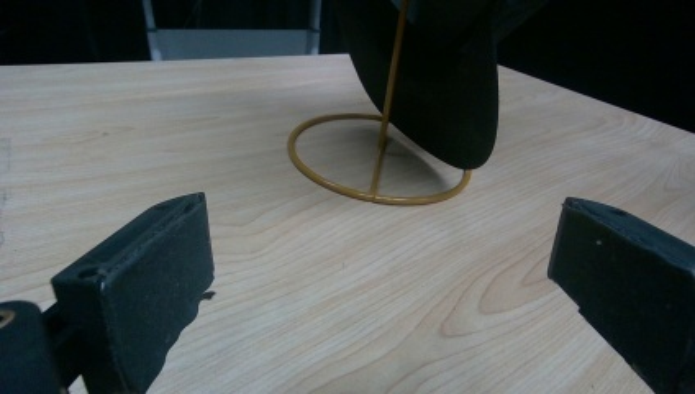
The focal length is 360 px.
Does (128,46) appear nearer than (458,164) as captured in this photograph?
No

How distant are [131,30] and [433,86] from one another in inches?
62.95

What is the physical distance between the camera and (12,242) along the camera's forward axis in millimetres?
186

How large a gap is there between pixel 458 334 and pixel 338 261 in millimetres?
72

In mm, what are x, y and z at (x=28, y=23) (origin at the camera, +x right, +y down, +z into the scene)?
(-1223, -665, 1359)

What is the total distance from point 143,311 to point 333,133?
0.287 meters

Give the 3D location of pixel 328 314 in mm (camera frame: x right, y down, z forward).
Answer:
(-9, 57, 172)

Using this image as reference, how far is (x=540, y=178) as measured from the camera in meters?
0.317

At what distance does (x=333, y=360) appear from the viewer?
15.3cm

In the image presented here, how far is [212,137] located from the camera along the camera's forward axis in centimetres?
30.7

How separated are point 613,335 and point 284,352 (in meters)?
0.121

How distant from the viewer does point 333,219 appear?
0.234m

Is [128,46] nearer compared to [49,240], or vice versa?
[49,240]

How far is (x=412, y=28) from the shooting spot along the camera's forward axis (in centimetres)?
25.3

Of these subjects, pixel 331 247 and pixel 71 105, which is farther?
pixel 71 105

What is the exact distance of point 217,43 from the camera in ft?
5.342

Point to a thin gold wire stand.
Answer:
(386, 123)

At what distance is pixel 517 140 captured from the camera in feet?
1.260
